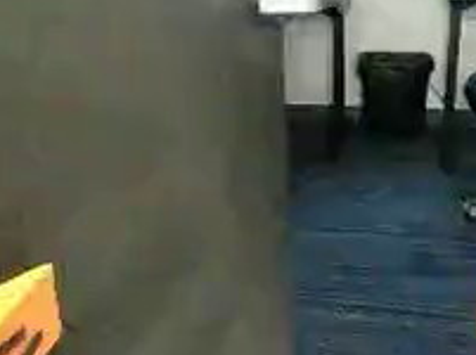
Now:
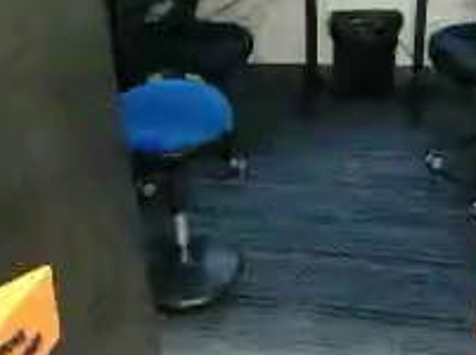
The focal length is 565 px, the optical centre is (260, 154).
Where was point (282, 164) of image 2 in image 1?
[311, 210]
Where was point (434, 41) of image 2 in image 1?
[470, 84]
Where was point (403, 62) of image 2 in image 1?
[434, 106]
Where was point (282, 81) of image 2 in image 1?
[307, 123]
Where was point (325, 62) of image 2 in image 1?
[353, 105]
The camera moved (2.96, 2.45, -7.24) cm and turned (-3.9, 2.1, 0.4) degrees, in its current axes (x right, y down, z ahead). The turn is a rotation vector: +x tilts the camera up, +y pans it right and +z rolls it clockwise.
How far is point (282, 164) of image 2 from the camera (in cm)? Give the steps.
In image 1: (311, 210)
Lens distortion: small
With the camera's turn undone = (311, 210) rotated by (3.9, -2.1, -0.4) degrees = (290, 171)
Shift in x = 290 - 282 = 8 px, too small to triangulate
Depth ≈ 232.0 cm
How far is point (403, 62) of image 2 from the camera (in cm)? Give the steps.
In image 1: (434, 106)
Lens distortion: small
With the camera's turn undone = (434, 106) rotated by (3.9, -2.1, -0.4) degrees = (412, 67)
Shift in x = 412 - 403 = 9 px, too small to triangulate
Depth ≈ 311.4 cm
